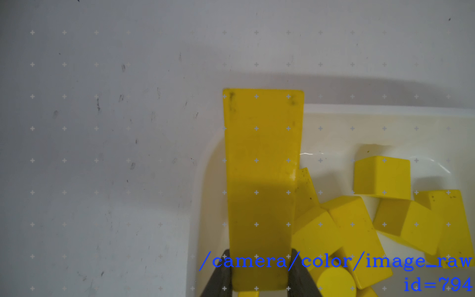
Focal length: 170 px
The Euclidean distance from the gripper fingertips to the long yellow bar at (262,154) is 5.8 centimetres.
